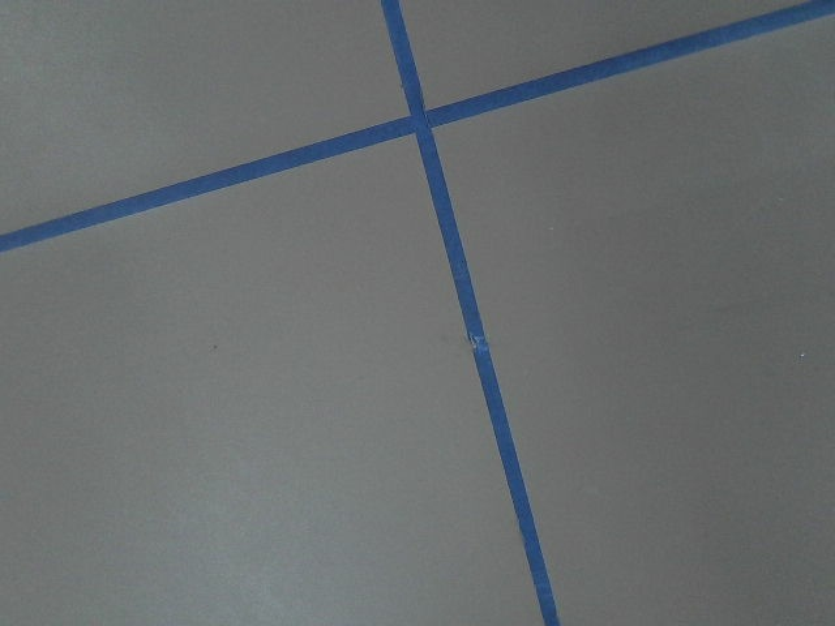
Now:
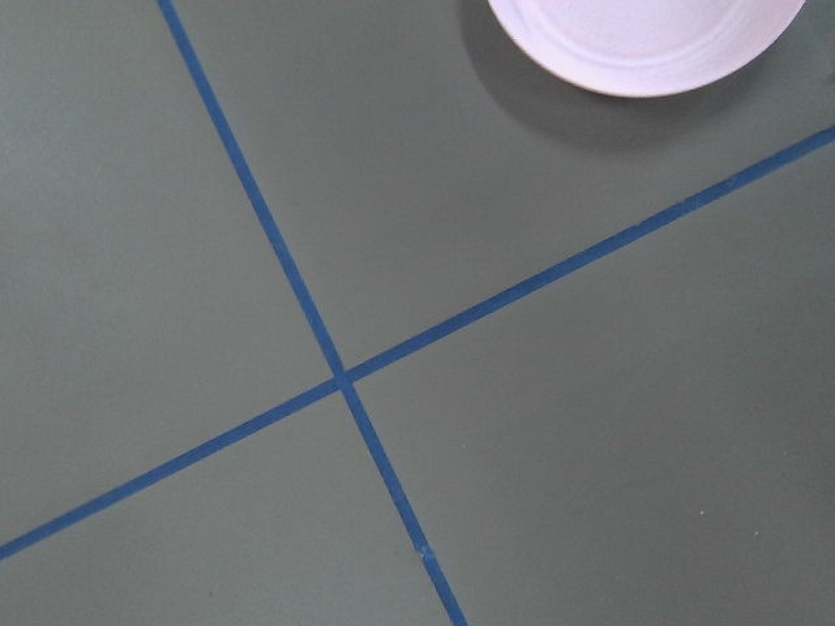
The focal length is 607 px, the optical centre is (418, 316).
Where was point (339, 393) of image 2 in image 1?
[413, 137]
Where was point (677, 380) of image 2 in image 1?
[817, 199]
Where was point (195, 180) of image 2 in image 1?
out of view
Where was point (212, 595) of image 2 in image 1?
[217, 349]
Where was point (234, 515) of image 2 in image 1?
[258, 262]
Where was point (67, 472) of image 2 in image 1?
[54, 172]
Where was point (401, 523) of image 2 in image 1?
[456, 306]
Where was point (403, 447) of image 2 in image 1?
[478, 218]
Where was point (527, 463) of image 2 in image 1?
[619, 264]
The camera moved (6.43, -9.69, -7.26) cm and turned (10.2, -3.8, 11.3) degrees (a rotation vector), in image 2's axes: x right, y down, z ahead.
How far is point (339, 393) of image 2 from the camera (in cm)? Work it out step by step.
Match in image 1: (413, 137)
Lens distortion: small
With the camera's turn undone = (413, 137) rotated by (-10.2, 3.8, -11.3) degrees = (429, 249)
Parallax in y = 249 - 393 = -144 px
Pixels from centre = 249 - 316 = -67 px
Depth = (focal length * move down - pixels from centre * move ahead) / parallax = (607 * (-9.69) - (-67) * (-7.26)) / (-144) = (-5881.83 - 486.42) / (-144) = -6368.25 / (-144) = 44.2 cm
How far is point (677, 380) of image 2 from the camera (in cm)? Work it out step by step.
Match in image 1: (817, 199)
Lens distortion: small
With the camera's turn undone = (817, 199) rotated by (-10.2, 3.8, -11.3) degrees = (843, 225)
Parallax in x = 843 - 677 = 166 px
Pixels from centre = 843 - 418 = 425 px
Depth = (focal length * move right - pixels from centre * move ahead) / parallax = (607 * 6.43 - 425 * (-7.26)) / 166 = (3903.01 - (-3085.5)) / 166 = 6988.51 / 166 = 42.1 cm
